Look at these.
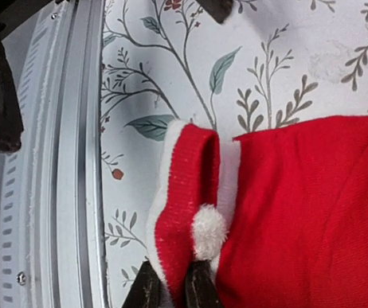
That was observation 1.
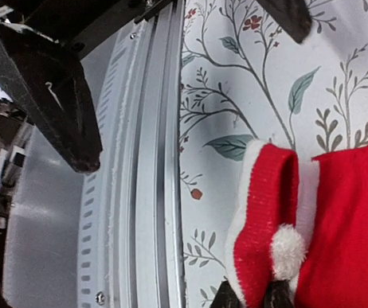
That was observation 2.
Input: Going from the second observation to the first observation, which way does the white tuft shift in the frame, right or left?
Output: Left
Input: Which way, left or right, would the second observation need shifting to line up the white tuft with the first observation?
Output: Left
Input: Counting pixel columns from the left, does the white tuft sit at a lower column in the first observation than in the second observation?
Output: Yes
